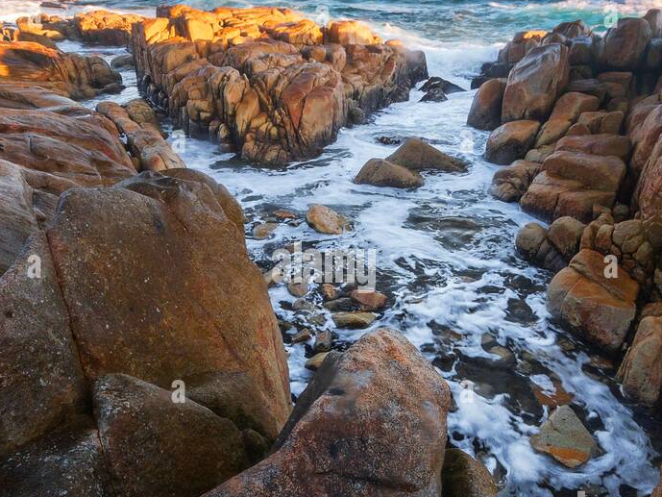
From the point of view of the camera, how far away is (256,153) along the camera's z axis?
26.8 metres

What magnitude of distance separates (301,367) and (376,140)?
19517 millimetres

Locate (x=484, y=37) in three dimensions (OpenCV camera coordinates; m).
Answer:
(14.13, -19.18, 53.99)

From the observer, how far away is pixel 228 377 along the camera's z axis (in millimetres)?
7204

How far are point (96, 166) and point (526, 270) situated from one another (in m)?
12.5

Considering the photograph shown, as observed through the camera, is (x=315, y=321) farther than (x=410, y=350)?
Yes

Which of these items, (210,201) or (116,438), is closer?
(116,438)

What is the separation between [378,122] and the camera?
33559 mm

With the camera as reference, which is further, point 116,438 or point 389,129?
point 389,129

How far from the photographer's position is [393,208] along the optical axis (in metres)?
22.0

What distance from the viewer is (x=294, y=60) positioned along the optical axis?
30704 mm

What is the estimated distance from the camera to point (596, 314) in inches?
532

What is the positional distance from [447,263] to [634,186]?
6.59 metres

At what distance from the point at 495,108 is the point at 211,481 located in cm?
2823

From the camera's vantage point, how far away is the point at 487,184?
77.7 feet

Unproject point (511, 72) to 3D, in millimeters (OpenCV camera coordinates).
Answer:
(8878, -8505, 28652)

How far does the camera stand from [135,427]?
18.8ft

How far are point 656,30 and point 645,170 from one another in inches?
605

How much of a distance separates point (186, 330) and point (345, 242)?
1205 centimetres

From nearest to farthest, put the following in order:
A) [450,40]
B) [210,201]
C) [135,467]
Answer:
[135,467] → [210,201] → [450,40]

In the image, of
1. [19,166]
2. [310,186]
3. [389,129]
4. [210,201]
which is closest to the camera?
[210,201]

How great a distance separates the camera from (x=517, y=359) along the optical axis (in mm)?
13242

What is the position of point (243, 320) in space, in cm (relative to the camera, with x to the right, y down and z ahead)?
(-129, 108, 808)
